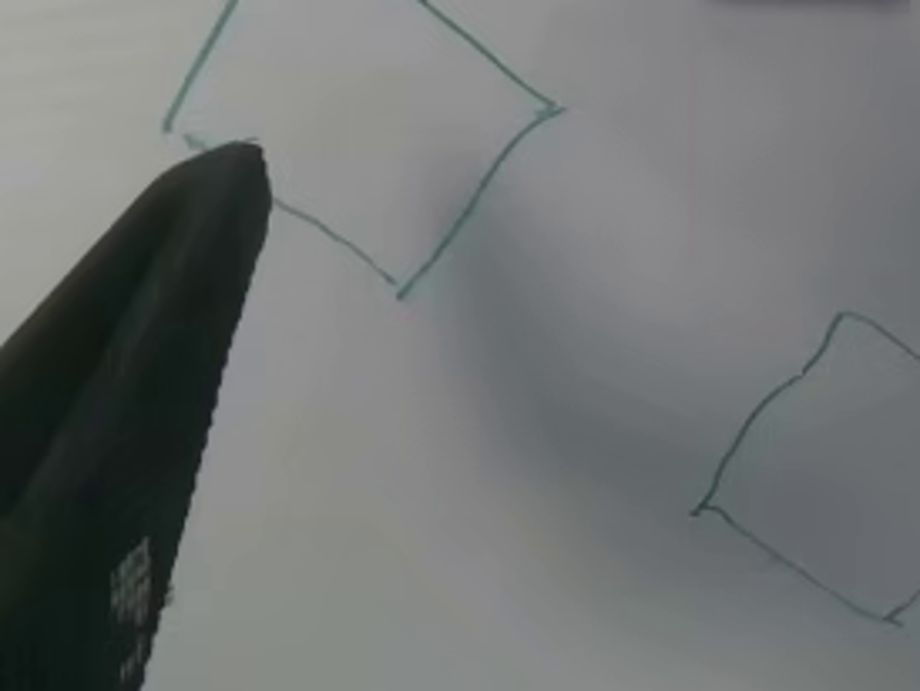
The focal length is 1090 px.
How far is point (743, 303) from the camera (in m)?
0.184
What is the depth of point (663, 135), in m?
0.173
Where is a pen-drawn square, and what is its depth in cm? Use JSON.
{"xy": [337, 75], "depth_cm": 17.3}
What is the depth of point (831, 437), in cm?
19.3
